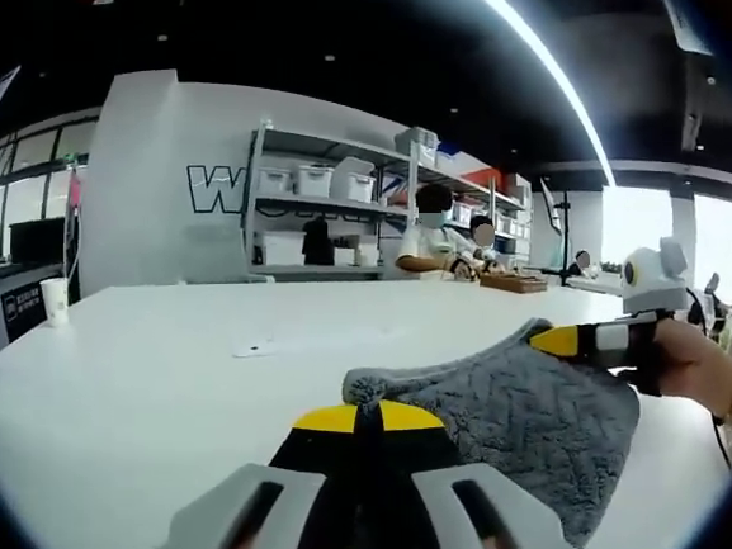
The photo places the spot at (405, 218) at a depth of ten feet.
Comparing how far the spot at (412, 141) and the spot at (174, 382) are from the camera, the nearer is the spot at (174, 382).
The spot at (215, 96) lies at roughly six feet from the camera.
